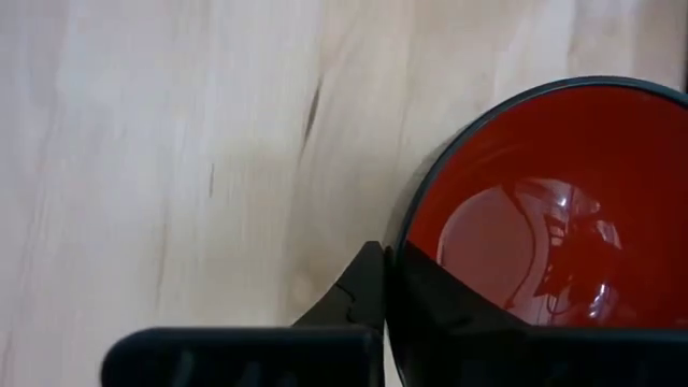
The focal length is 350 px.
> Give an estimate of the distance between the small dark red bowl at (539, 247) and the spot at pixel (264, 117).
The distance is about 12 cm.
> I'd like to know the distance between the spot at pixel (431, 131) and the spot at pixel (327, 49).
Looks like 6 cm.
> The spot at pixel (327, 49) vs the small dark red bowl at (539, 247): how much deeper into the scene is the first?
3 cm.
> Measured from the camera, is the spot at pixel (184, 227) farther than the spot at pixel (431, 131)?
no
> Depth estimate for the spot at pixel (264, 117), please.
Close to 15 cm.
